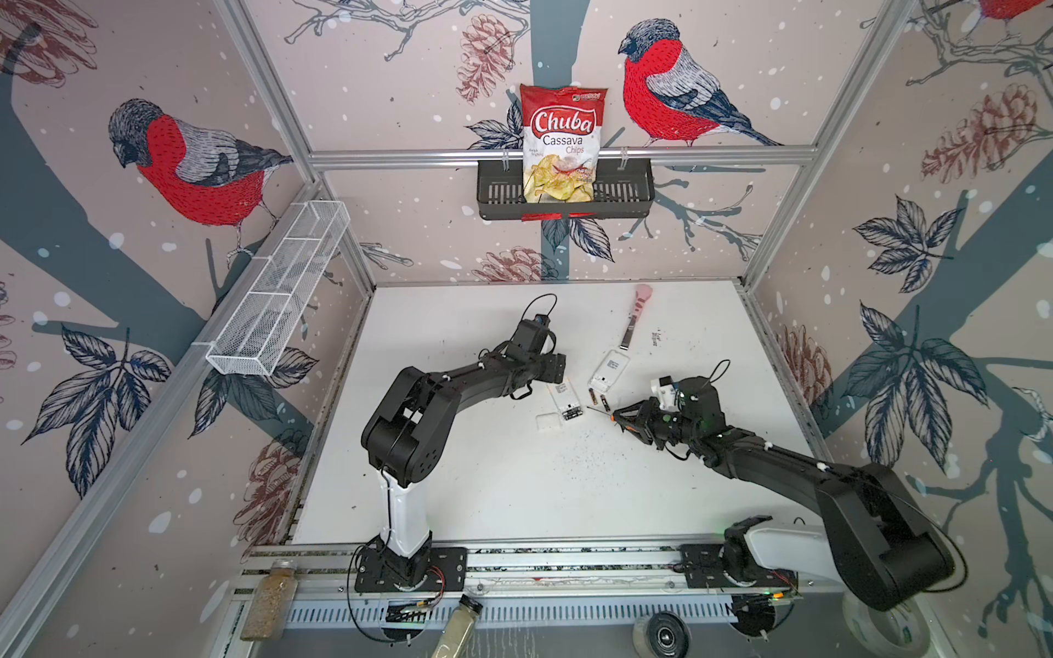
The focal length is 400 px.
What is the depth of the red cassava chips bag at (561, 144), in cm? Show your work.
Real size ≈ 17.1 cm
Opposite edges: (522, 144), (600, 144)
Size in the image = 600 - 522 = 78 px
Depth = focal length * real size / size in the image = 400 * 17.1 / 78 = 87.7 cm
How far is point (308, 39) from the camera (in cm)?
78.5
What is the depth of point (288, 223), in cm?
86.1
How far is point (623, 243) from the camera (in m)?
1.192
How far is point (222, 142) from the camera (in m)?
0.727
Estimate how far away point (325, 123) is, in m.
0.908
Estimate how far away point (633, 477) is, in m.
0.860
